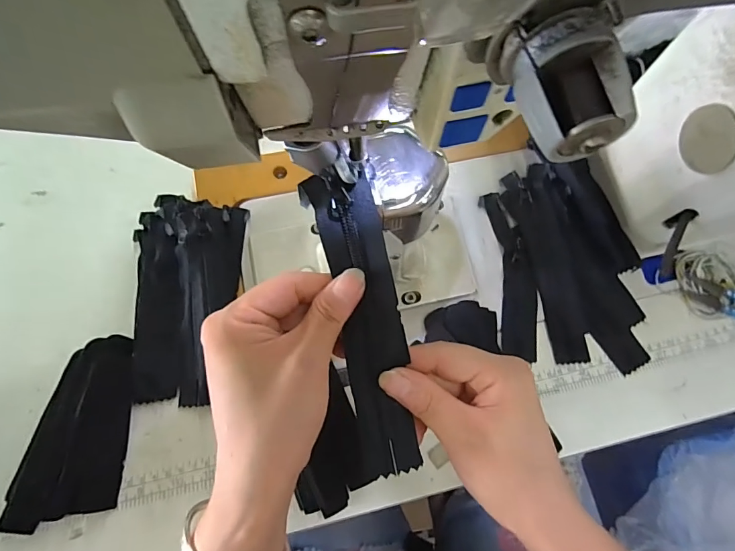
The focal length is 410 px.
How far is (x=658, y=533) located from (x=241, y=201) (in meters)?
0.576

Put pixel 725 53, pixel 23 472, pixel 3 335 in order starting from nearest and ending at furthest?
pixel 725 53 → pixel 23 472 → pixel 3 335

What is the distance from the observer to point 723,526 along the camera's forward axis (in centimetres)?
43.9

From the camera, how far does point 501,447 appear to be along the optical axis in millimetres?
208

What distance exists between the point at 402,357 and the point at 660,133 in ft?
0.919

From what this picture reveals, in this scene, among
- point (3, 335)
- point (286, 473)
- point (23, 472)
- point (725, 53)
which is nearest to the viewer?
point (286, 473)

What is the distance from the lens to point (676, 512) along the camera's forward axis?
0.446 meters

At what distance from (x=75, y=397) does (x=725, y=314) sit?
0.577 m

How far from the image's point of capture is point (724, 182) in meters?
0.278

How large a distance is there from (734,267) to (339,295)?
0.413m

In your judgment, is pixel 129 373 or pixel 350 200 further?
pixel 129 373

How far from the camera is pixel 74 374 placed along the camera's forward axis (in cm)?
35.9

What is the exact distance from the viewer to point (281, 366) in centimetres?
20.6

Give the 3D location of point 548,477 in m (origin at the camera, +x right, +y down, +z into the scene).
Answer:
(0.095, 0.105, 0.210)

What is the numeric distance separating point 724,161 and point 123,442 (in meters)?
0.499

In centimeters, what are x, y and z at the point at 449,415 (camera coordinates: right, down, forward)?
(4.5, 7.5, 21.9)

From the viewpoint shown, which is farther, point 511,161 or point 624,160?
point 511,161

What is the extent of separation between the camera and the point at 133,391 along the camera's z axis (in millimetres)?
366

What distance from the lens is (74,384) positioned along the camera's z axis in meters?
0.356

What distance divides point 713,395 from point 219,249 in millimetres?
457

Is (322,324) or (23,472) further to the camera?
(23,472)

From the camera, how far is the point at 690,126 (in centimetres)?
28.3

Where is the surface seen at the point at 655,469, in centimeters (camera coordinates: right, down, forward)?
(35.5, 23.9, 48.7)
